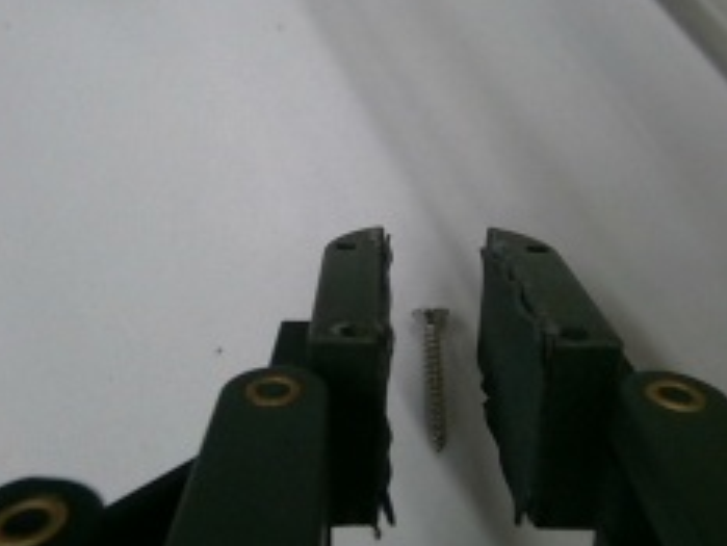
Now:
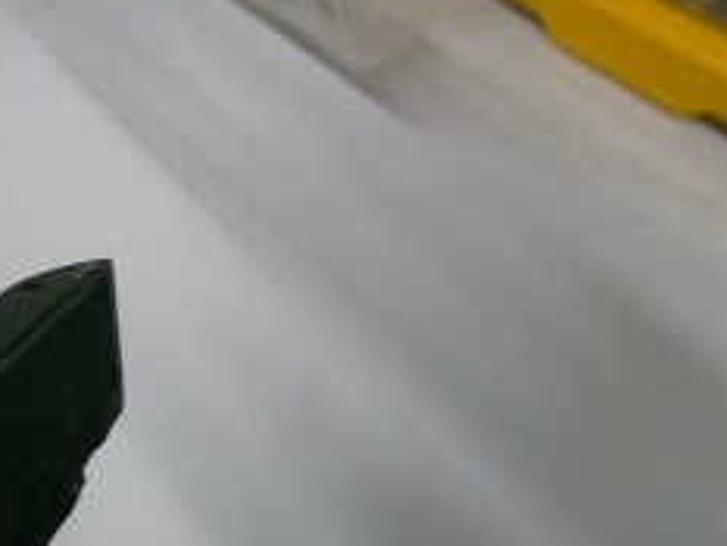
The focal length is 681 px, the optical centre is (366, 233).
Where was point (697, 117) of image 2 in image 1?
out of view
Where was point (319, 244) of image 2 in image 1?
hidden
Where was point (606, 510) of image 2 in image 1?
out of view
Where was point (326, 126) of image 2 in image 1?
[701, 191]
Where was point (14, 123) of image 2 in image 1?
[215, 69]
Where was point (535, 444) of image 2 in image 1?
out of view
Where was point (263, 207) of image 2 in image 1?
hidden
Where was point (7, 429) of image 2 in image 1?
on the gripper
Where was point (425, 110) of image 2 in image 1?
out of view
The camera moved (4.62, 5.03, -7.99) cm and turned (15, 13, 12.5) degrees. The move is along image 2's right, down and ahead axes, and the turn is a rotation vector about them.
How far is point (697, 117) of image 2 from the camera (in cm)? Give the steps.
In image 1: out of view, so can't triangulate
Depth by eye ~ 21.0 cm
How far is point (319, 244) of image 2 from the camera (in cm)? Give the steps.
In image 1: hidden, so can't triangulate
Depth by eye ~ 19.1 cm
